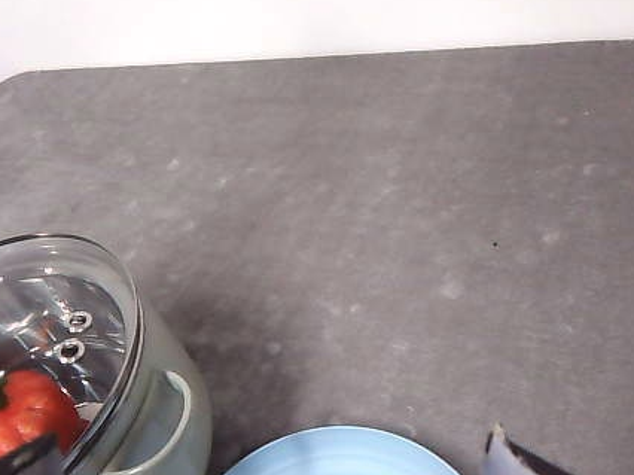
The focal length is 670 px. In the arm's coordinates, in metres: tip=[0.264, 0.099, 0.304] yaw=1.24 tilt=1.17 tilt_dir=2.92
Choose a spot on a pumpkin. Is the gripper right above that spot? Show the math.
Pumpkin: at (12, 417)
Spot straight below the gripper: below the image
Gap right in the image ≈ -0.212 m
Gap up in the image ≈ 0.177 m
Image right, in the arm's axes = (cos(yaw), sin(yaw)) = (cos(1.24), sin(1.24)) = (0.325, 0.946)
Image up, in the arm's axes = (-sin(yaw), cos(yaw)) = (-0.946, 0.325)
Move = gap right × image right + gap up × image up = -0.212 × (0.325, 0.946) + 0.177 × (-0.946, 0.325) = (-0.236, -0.143) m
Goal = tip + move = (0.264, 0.099) + (-0.236, -0.143) = (0.028, -0.044) m
Distance to move = √((-0.236)² + (-0.143)²) = 0.276 m
Lined up (within 0.02 m)? 0.276 ≥ 0.02, so no
